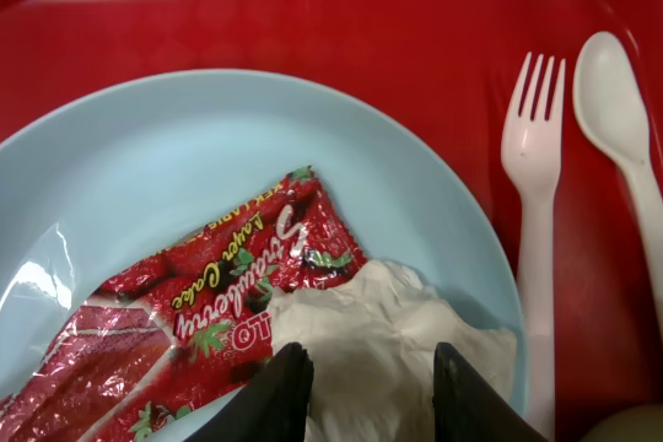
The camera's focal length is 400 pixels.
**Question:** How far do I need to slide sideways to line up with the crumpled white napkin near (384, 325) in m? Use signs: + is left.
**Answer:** -0.004

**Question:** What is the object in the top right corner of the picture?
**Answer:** It is a white plastic spoon.

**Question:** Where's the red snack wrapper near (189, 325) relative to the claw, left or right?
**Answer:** left

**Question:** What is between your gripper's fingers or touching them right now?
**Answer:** A crumpled white napkin or tissue

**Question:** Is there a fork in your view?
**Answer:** Yes, there is a fork in view.

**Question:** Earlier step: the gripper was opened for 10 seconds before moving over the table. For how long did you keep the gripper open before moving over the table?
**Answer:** 10 seconds

